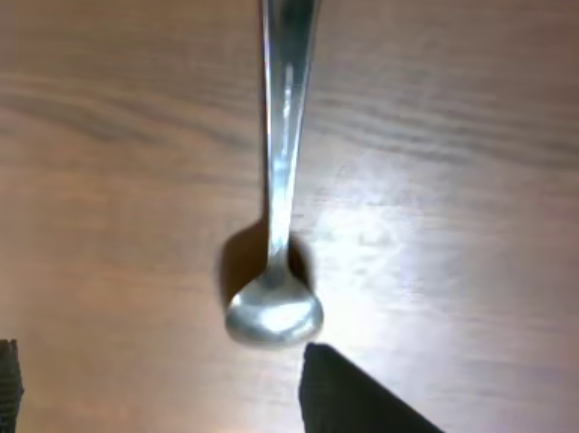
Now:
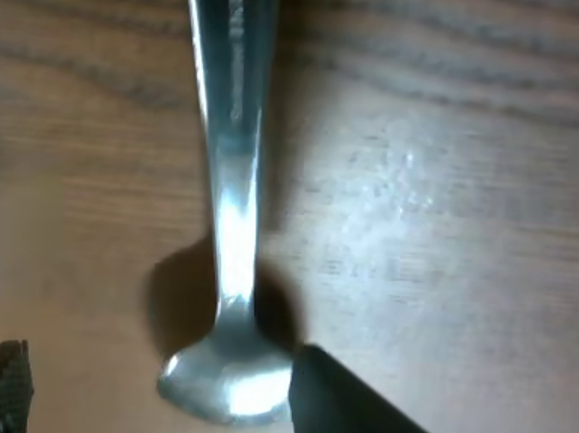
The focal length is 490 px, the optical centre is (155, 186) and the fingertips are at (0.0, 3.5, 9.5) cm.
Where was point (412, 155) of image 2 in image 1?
[369, 174]
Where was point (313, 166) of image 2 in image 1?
[316, 179]
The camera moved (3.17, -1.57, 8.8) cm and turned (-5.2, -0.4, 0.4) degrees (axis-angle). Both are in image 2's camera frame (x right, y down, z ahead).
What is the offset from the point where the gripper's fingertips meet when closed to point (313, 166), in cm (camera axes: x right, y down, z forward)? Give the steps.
Match in image 1: (316, 179)
Lens distortion: small
With the camera's turn undone = (316, 179) rotated by (5.2, 0.4, -0.4) degrees = (320, 133)
Disparity in y = 133 − 166 = -33 px
Pixels from centre = 133 − 186 = -53 px
Depth = (focal length × move down − pixels from centre × move ahead) ÷ disparity = (490 × (-1.57) − (-53) × 8.8) ÷ (-33) = (-769.3 − (-466.4)) ÷ (-33) = -302.9 ÷ (-33) = 9.2 cm
Right of the camera = (x − centre x) × depth ÷ focal length = (313 − 155) × 9.2 ÷ 490 = 3.0 cm
Down from the camera = (y − centre y) × depth ÷ focal length = (166 − 186) × 9.2 ÷ 490 = -0.4 cm
Offset = (right, down, depth) − fingertips = (3.0, -0.4, 9.2) − (0.0, 3.5, 9.5) = (3.0, -3.9, -0.3) cm
Is that point where the fingertips would close? no
